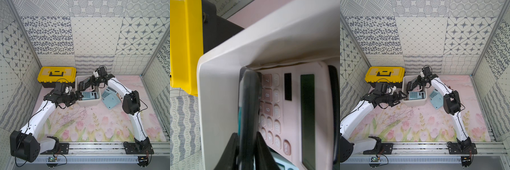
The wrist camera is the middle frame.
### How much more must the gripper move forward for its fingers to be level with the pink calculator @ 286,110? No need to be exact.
0.03 metres

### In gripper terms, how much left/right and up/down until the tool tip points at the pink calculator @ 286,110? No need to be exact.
right: 0.05 metres and up: 0.01 metres

